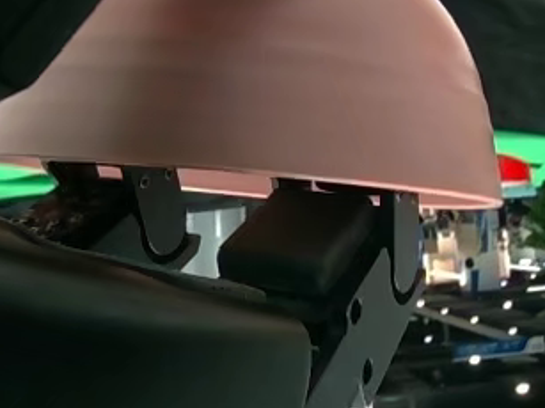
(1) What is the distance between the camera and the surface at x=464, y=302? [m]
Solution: 7.862 metres
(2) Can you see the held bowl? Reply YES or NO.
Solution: YES
